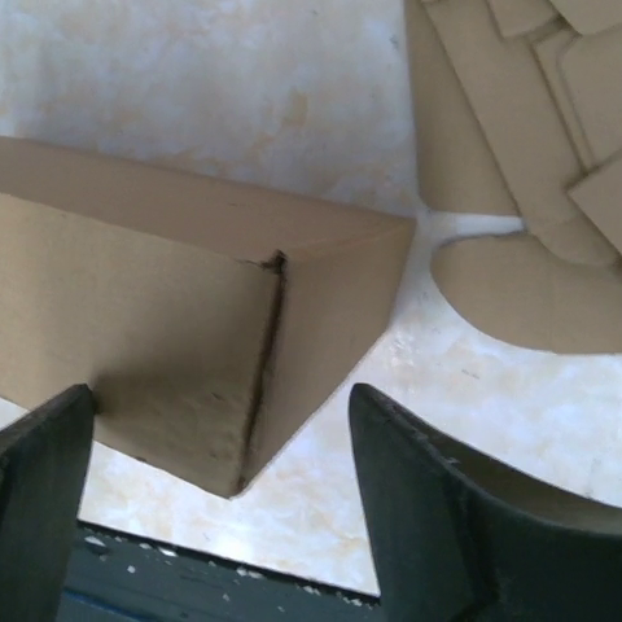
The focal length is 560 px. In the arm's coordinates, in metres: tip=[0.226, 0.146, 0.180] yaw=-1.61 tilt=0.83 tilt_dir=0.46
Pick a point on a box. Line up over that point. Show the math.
Box: at (11, 259)
Going straight down, the gripper lands at: (221, 392)
Offset right in the picture ≈ -0.055 m
Offset up in the picture ≈ 0.035 m
Picture right, in the arm's axes = (cos(yaw), sin(yaw)) = (cos(-1.61), sin(-1.61)) = (-0.039, -0.999)
Picture up, in the arm's axes = (-sin(yaw), cos(yaw)) = (0.999, -0.039)
Move = offset right × picture right + offset up × picture up = -0.055 × (-0.039, -0.999) + 0.035 × (0.999, -0.039) = (0.037, 0.054) m
Goal = tip + move = (0.226, 0.146) + (0.037, 0.054) = (0.263, 0.200) m
Length of the move = √(0.037² + 0.054²) = 0.065 m
Lined up already (within 0.02 m)? 0.065 ≥ 0.02, so no
